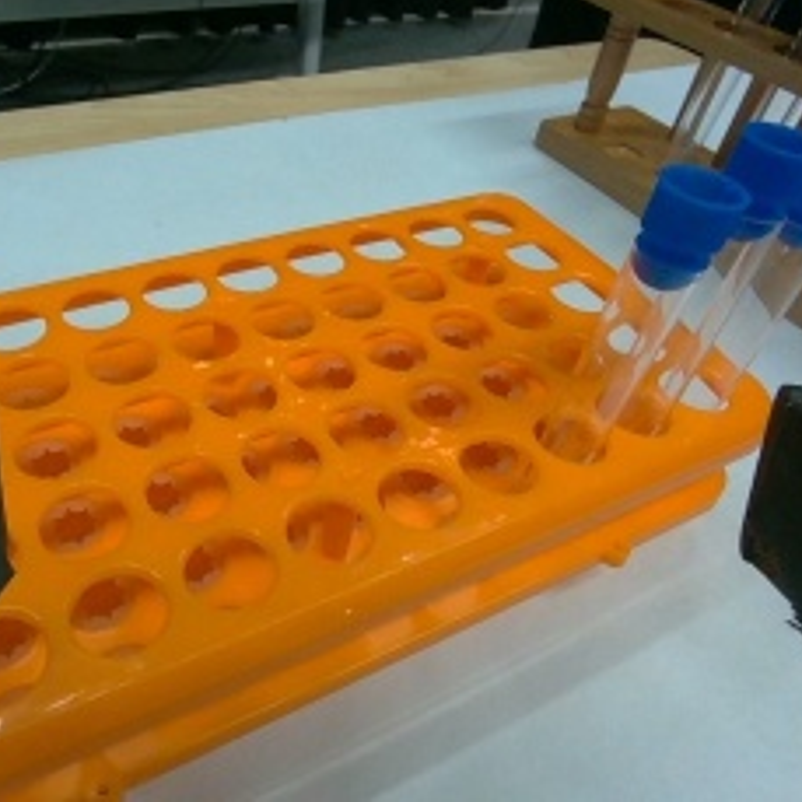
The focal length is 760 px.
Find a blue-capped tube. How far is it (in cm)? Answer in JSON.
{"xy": [702, 201], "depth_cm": 13.3}
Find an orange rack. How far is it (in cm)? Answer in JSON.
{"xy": [292, 499], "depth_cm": 16.4}
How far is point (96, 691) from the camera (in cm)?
13.1
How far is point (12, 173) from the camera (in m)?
0.350
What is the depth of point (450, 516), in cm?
16.7
